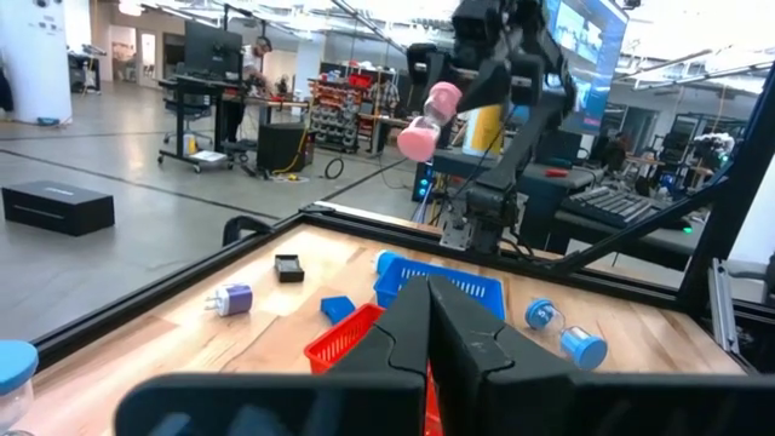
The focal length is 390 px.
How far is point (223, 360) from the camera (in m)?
0.381
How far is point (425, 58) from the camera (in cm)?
53.9
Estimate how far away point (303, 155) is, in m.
4.721
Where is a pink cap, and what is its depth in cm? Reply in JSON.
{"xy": [445, 92], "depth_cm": 47.4}
